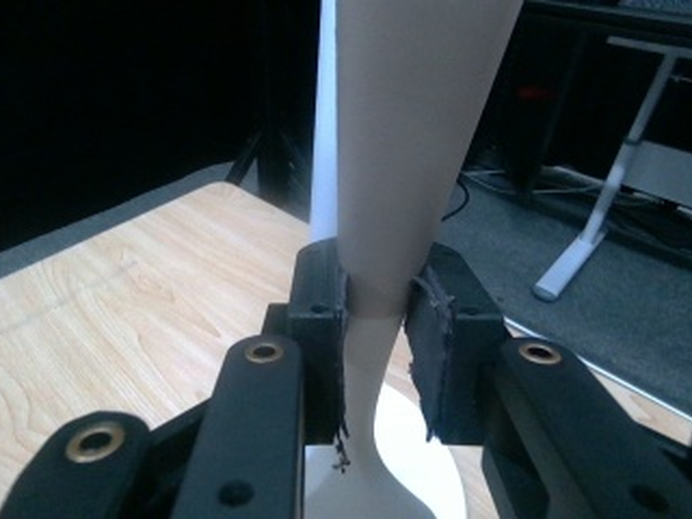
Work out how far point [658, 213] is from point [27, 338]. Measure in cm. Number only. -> 207.6
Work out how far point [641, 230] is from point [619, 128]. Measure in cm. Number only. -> 38.3
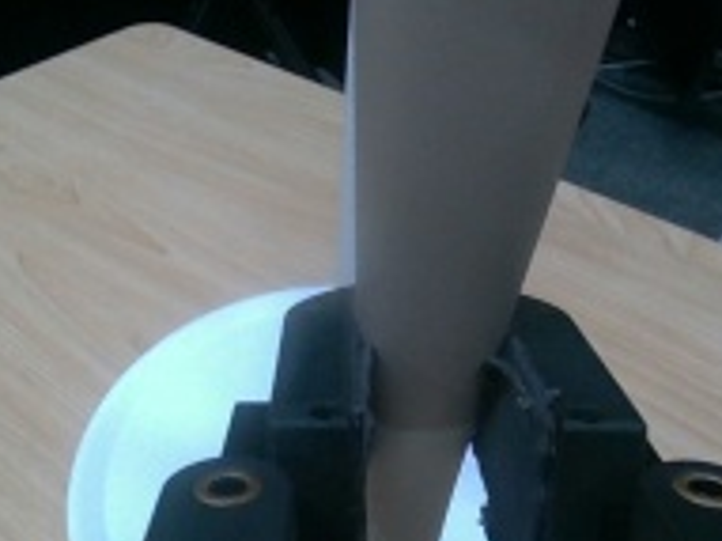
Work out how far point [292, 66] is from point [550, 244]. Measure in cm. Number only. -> 119.4
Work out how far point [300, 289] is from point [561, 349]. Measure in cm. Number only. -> 31.1
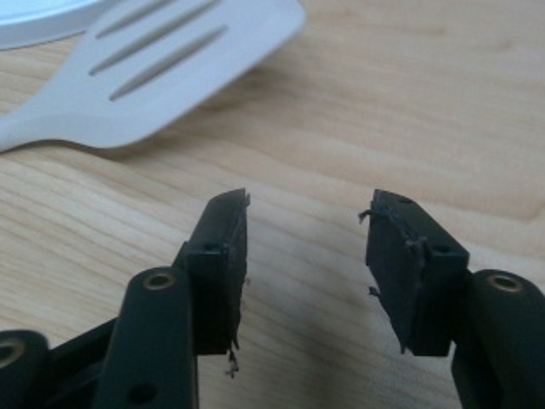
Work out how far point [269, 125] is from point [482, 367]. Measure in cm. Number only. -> 11.9
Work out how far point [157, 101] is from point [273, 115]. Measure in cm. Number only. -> 4.8
